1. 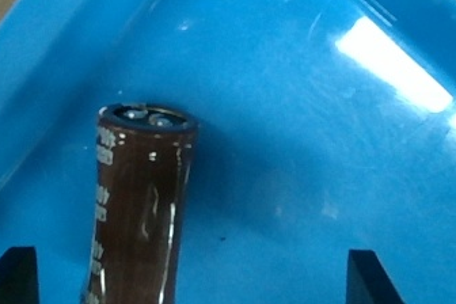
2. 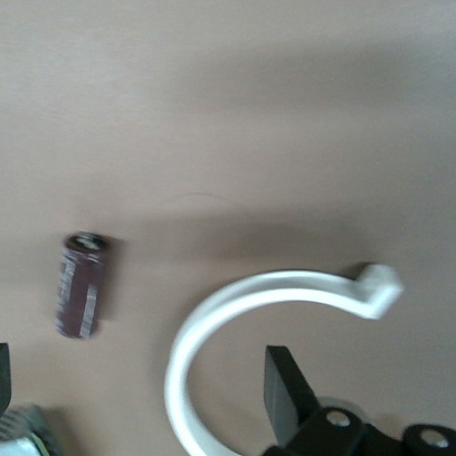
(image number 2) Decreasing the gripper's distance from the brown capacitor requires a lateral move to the left.
